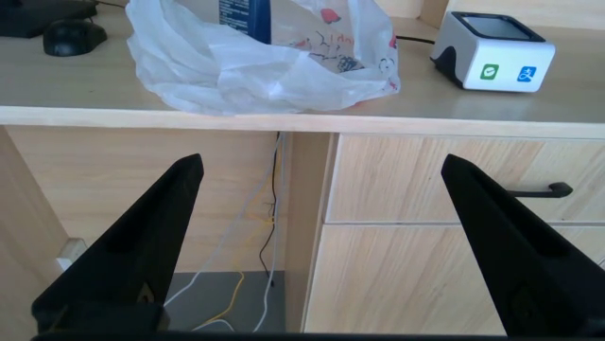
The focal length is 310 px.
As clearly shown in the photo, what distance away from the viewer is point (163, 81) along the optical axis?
0.963ft

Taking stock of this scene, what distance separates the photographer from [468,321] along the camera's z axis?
1.772 ft

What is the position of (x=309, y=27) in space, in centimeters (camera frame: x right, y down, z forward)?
(1.9, -18.3, 36.7)

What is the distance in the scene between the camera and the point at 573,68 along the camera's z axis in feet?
1.447

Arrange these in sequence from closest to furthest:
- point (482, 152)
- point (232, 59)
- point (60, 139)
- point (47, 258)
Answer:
point (232, 59)
point (482, 152)
point (60, 139)
point (47, 258)

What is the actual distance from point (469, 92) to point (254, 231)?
80.9cm

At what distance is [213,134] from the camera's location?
0.813m

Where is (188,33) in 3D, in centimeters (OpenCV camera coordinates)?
(-8.5, -11.7, 24.4)

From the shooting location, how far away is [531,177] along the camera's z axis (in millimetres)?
334

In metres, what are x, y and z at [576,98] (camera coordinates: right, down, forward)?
(0.336, -0.096, 0.352)

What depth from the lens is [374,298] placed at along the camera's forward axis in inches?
19.12

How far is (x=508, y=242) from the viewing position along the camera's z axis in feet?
0.281

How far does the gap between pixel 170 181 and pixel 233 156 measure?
2.501 feet

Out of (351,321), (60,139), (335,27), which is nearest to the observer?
(335,27)

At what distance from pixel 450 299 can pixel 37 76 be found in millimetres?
633

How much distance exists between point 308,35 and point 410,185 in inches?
8.16

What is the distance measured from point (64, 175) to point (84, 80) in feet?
2.302

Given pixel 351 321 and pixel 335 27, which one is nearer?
pixel 335 27

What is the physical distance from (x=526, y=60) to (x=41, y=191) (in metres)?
1.153

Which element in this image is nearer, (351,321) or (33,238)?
(351,321)

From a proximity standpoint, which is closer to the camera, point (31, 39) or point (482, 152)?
point (482, 152)

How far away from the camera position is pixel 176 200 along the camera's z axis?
100 mm

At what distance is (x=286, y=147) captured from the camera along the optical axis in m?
0.822
